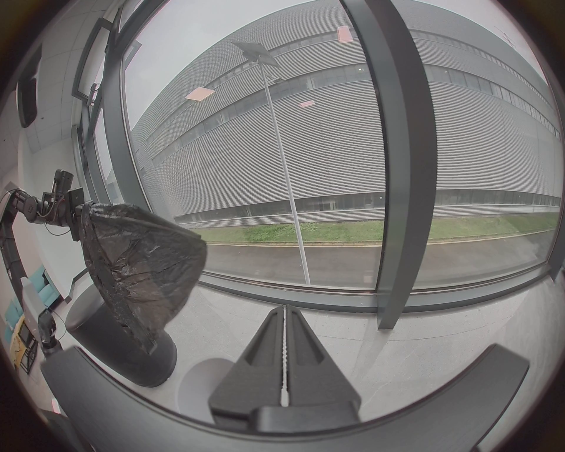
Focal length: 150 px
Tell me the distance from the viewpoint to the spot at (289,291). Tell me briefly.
Along the camera's viewing axis, the spot at (289,291) is 74 cm out.

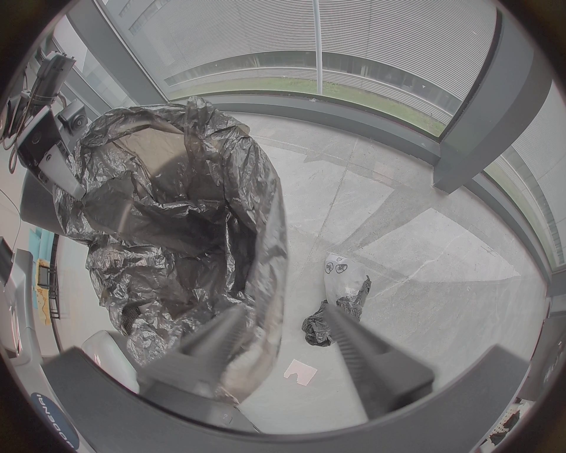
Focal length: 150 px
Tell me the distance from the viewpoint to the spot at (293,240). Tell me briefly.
Along the camera's viewing axis, the spot at (293,240) is 36 cm out.

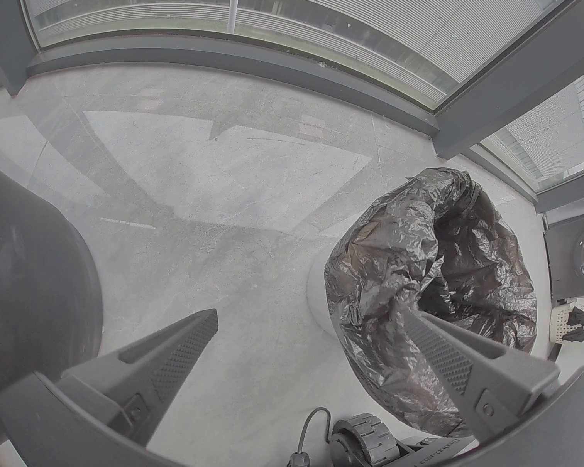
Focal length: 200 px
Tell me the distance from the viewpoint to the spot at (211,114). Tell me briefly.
Along the camera's viewing axis, the spot at (211,114) is 35 cm out.

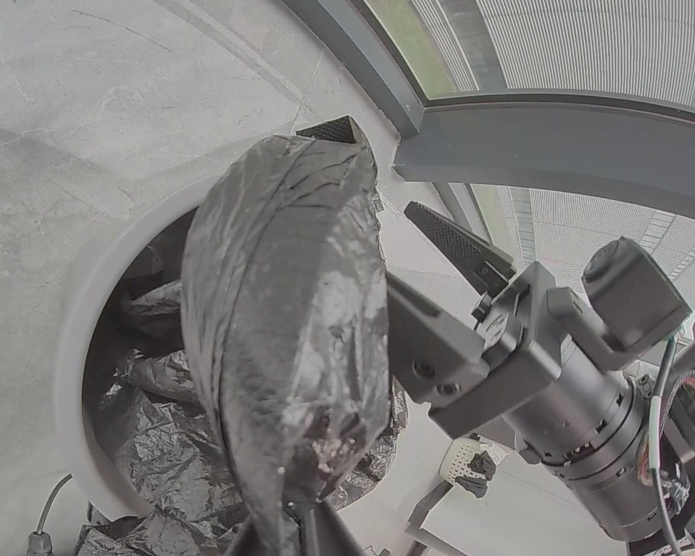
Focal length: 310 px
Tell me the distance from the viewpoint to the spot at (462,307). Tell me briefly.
Along the camera's viewing axis, the spot at (462,307) is 122 cm out.

